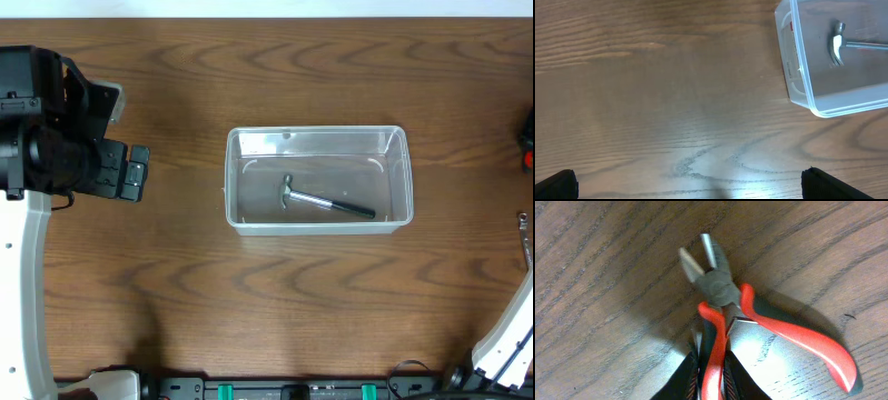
Q1. After a 32 cm push forward along its pointing axis, is the end effector still shy of the container at x=802, y=83? Return a boolean.
A1. False

Q2. Determine the left-right offset of the container at x=802, y=83 from the fingertips.
A2. Right 13.9 cm

